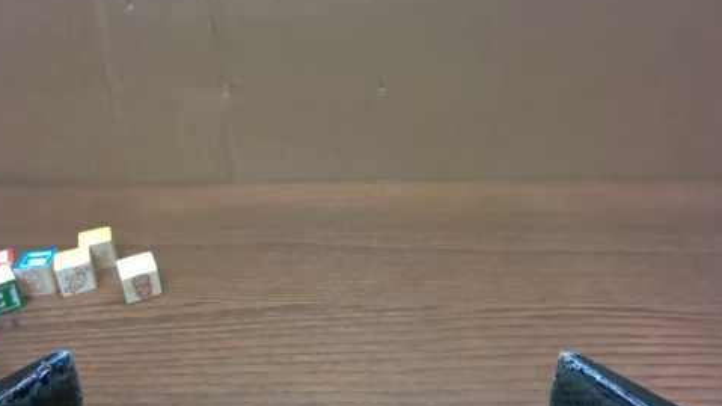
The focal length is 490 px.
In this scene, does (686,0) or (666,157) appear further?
(666,157)

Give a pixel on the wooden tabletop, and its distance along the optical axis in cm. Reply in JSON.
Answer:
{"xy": [437, 278], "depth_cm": 44.2}

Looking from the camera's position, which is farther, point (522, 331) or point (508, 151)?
point (508, 151)

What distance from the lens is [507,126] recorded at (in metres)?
0.60

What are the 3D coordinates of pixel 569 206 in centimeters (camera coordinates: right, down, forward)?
(22.8, 0.3, 56.4)

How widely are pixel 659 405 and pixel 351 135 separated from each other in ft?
1.79

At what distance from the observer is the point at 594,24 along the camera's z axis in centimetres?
54.8

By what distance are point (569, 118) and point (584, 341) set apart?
30.7 cm

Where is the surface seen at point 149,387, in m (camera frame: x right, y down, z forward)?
(-0.145, 0.127, 0.324)

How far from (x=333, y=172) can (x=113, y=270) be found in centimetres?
28.9

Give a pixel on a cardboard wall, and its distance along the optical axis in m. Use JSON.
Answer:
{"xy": [437, 52], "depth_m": 0.561}

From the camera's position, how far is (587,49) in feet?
1.83

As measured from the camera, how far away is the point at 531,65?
566 millimetres

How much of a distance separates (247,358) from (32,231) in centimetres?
34.5

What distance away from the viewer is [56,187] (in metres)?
0.63

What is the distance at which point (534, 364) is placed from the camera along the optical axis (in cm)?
35.0

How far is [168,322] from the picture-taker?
38.6cm

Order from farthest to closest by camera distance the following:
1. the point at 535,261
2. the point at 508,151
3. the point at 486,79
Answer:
the point at 508,151 → the point at 486,79 → the point at 535,261

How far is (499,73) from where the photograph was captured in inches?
22.45
